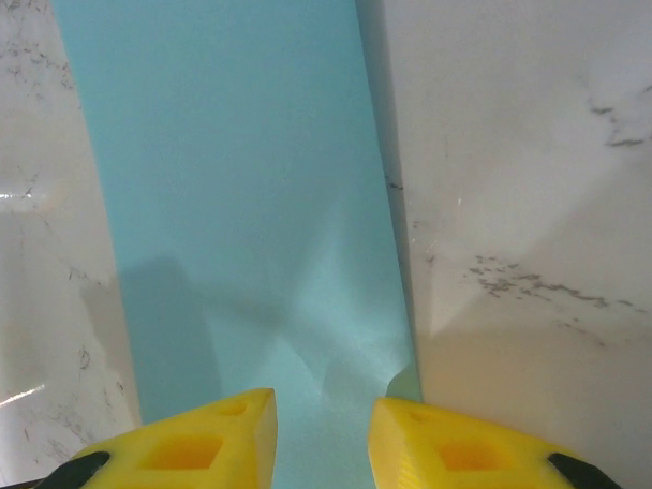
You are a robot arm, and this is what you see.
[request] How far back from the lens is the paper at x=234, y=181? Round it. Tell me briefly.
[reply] Approximately 10 cm.
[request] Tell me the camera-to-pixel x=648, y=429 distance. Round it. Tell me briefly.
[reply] That's 6 cm.
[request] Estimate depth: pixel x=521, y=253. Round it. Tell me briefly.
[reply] It's about 7 cm away.
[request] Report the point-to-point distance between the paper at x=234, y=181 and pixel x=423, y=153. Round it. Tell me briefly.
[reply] 5 cm
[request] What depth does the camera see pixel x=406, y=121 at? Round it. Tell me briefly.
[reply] 7 cm, roughly.
